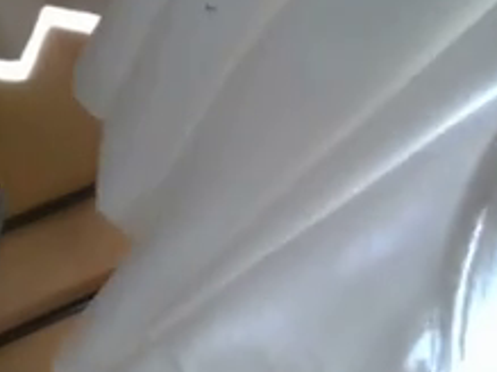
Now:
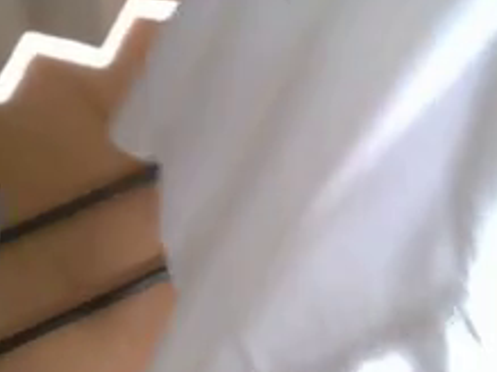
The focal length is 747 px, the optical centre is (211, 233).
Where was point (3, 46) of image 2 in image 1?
[22, 24]
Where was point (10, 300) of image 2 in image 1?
[26, 287]
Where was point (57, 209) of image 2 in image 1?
[75, 195]
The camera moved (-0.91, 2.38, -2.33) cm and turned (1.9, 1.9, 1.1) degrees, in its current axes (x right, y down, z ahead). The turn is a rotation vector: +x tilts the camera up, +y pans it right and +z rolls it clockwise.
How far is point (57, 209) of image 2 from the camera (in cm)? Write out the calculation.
Same point in image 1: (75, 195)
Lens distortion: small
Without the rotation = (75, 195) rotated by (-1.9, -1.9, -1.1) degrees = (49, 223)
Shift in y = 223 - 209 = 14 px
Pixels from centre = 223 - 233 = -10 px
Depth = (focal length * move down - pixels from centre * move ahead) / shift = (747 * 2.38 - (-10) * (-2.33)) / 14 = (1777.86 - 23.3) / 14 = 1754.56 / 14 = 125.3 cm
